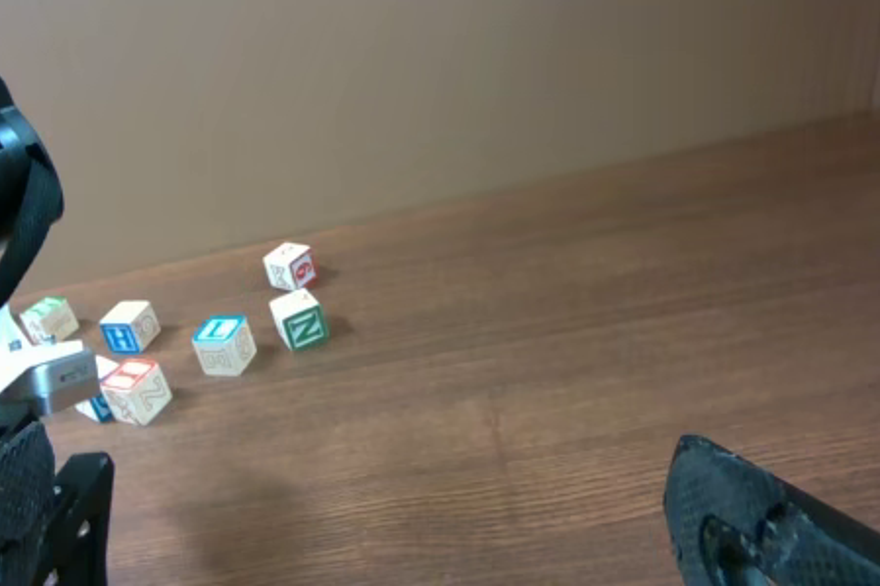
For grasp planning: is the width of the pale wooden cube at (134, 387) less than 0.064 m? Yes or no?
Yes

Estimate the width of the airplane cube at (224, 347): is it above 0.06 m? Yes or no?
No

How far should the pale wooden cube at (134, 387) move left/right, up/down and forward/back, in the camera's frame, to reach where the airplane cube at (224, 347) is? (in m) A rough figure will do.
Right: 0.05 m, up: 0.02 m and forward: 0.03 m

